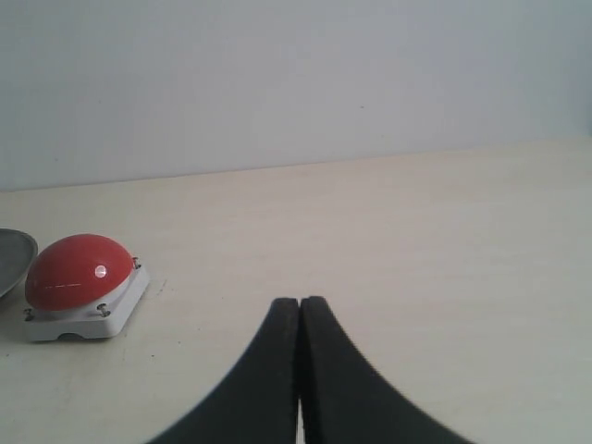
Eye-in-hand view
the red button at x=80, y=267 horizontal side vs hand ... left
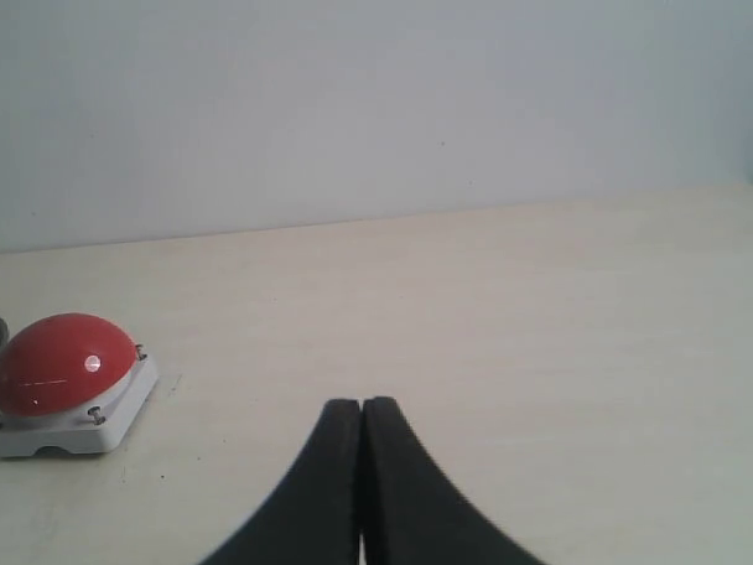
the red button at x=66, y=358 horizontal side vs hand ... left
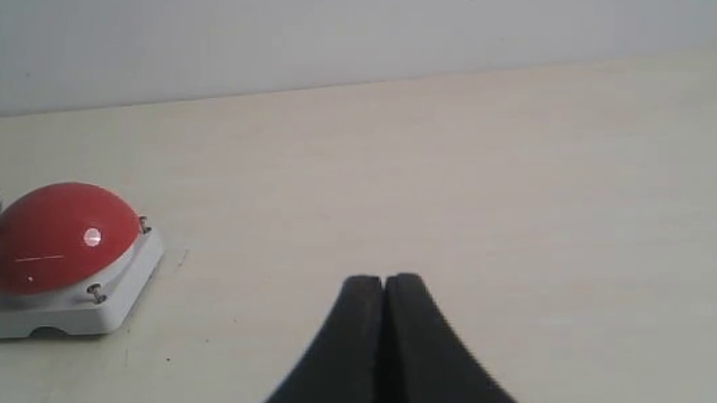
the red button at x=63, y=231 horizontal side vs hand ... left
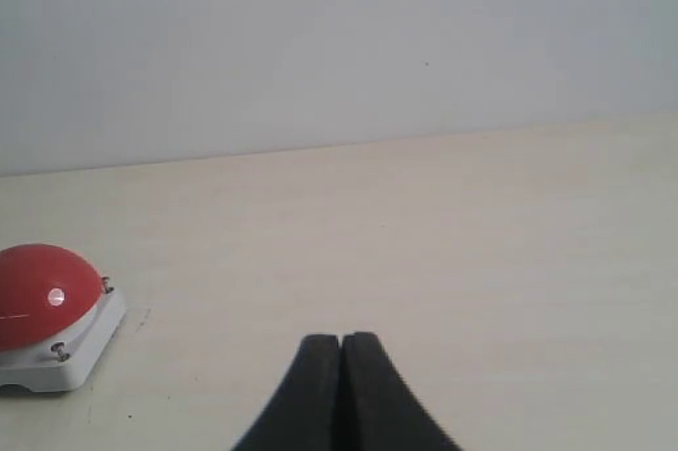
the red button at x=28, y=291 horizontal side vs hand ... left
